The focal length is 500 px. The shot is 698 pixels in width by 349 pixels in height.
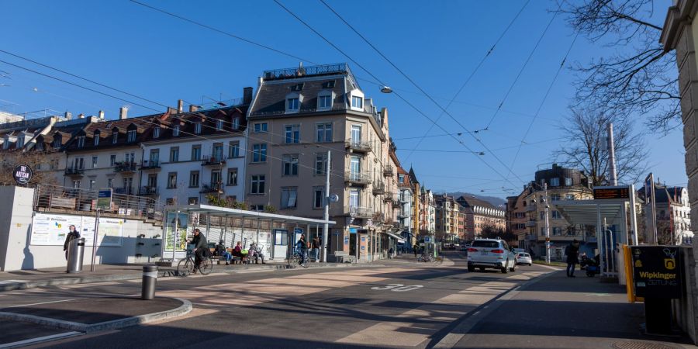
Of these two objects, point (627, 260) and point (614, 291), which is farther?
point (614, 291)

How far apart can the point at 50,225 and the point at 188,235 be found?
6.54 metres

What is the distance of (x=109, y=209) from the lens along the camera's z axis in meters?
24.8

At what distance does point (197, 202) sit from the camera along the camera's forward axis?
52.2 m

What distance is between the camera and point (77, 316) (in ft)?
27.9

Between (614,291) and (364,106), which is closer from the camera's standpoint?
(614,291)

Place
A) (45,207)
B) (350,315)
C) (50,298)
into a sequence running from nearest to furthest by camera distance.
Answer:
(350,315)
(50,298)
(45,207)

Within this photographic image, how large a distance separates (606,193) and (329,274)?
10.9 m

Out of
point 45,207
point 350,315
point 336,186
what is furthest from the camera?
point 336,186

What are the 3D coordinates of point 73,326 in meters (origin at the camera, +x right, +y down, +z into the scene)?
(-4.28, 2.36, 7.80)

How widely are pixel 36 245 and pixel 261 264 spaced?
11.2 meters

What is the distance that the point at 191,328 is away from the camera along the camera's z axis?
321 inches

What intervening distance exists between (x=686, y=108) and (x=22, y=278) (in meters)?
18.8

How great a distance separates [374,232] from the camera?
176 feet

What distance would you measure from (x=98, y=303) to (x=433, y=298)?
7.77 meters

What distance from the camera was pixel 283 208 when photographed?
49781mm

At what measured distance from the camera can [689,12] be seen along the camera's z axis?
6742 millimetres

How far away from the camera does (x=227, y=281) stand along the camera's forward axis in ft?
54.4

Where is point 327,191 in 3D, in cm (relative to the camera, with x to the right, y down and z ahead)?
(-166, 130, 3903)

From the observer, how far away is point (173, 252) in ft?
75.6

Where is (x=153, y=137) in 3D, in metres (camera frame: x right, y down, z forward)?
(-21.59, -4.08, 55.59)

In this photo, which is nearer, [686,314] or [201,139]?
[686,314]

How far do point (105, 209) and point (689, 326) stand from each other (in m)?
22.5
